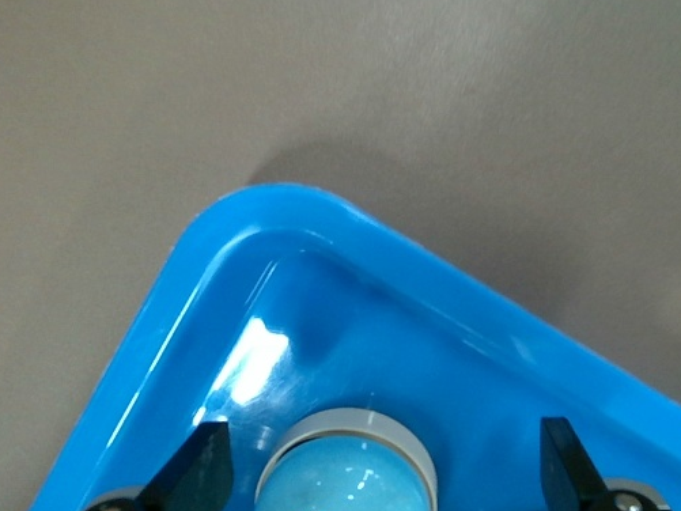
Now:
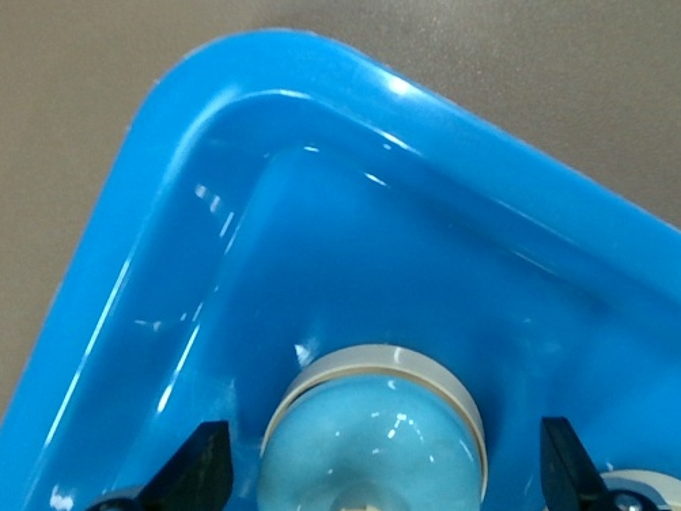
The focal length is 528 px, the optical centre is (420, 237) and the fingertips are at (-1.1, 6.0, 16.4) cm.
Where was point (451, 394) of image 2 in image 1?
[410, 454]
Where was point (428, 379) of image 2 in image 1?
[393, 442]
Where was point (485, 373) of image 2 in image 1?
[440, 434]
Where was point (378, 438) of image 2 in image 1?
[350, 488]
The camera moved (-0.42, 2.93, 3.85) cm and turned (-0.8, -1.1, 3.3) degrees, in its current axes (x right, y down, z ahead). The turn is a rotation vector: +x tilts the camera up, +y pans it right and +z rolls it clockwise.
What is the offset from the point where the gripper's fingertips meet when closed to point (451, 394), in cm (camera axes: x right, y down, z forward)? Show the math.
In image 1: (410, 454)
Lens distortion: small
Corrected for the turn = (410, 454) rotated by (0.8, 1.1, -3.3) degrees = (432, 445)
Parallax in y = 445 - 394 = 51 px
Pixels from centre = 445 - 237 = 208 px
Depth = (focal length * move down - pixels from centre * move ahead) / parallax = (528 * 2.93 - 208 * 3.85) / 51 = (1547.04 - 800.8) / 51 = 746.24 / 51 = 14.6 cm
Right of the camera = (x - centre x) * depth / focal length = (451 - 420) * 14.6 / 528 = 0.9 cm
Down from the camera = (y - centre y) * depth / focal length = (394 - 237) * 14.6 / 528 = 4.3 cm
Offset = (right, down, depth) - fingertips = (0.9, 4.3, 14.6) - (-1.1, 6.0, 16.4) = (2.0, -1.7, -1.8) cm
Would the fingertips close on that exact spot? maybe
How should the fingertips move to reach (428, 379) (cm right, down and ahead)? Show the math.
In image 1: (393, 442)
Lens distortion: small
Corrected for the turn = (393, 442) rotated by (0.8, 1.1, -3.3) degrees = (415, 434)
Parallax in y = 434 - 379 = 55 px
Pixels from centre = 434 - 237 = 197 px
Depth = (focal length * move down - pixels from centre * move ahead) / parallax = (528 * 2.93 - 197 * 3.85) / 55 = (1547.04 - 758.45) / 55 = 788.59 / 55 = 14.3 cm
Right of the camera = (x - centre x) * depth / focal length = (428 - 420) * 14.3 / 528 = 0.2 cm
Down from the camera = (y - centre y) * depth / focal length = (379 - 237) * 14.3 / 528 = 3.8 cm
Offset = (right, down, depth) - fingertips = (0.2, 3.8, 14.3) - (-1.1, 6.0, 16.4) = (1.3, -2.2, -2.1) cm
Would the fingertips close on that exact spot? no
